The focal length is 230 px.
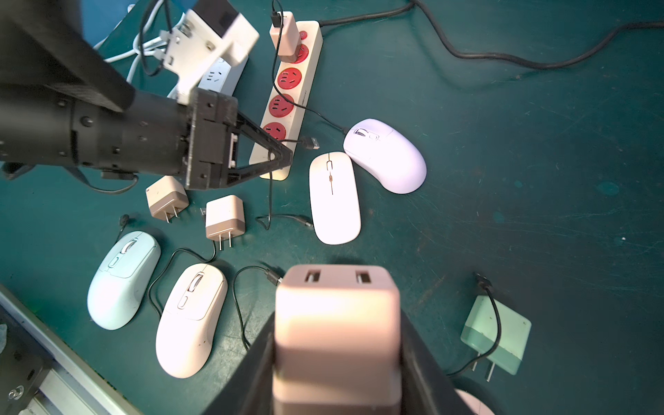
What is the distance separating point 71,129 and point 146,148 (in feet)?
0.120

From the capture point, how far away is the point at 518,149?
0.291m

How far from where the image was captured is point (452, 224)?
27.3 centimetres

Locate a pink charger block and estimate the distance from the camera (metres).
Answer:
(338, 309), 0.071 metres

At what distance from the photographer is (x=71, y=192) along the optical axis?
38.0 centimetres

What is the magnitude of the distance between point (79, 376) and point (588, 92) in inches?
28.25

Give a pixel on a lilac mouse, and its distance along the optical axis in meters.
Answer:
[388, 158], 0.280 meters

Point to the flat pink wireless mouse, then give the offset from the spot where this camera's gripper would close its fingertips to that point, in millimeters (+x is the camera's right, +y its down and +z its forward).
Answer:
[333, 201], offset (3, -47, 185)

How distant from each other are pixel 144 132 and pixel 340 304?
6.83 inches

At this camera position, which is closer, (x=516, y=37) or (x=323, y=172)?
(x=323, y=172)

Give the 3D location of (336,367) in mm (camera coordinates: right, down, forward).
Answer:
(2, 48, 70)

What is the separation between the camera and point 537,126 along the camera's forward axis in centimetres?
29.7

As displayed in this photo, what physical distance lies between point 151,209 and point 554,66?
1.903 feet

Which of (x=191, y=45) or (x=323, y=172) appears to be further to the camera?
(x=323, y=172)

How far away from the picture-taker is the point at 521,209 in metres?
0.268

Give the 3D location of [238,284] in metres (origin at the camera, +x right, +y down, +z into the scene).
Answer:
(-0.115, 0.100, 0.287)

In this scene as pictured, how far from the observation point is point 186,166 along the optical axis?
177 mm

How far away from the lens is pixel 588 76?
309 millimetres

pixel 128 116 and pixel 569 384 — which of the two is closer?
pixel 128 116

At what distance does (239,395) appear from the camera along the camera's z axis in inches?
2.52

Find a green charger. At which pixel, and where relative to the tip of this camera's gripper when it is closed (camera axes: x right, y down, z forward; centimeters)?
(491, 333), offset (14.5, 6.5, 11.6)
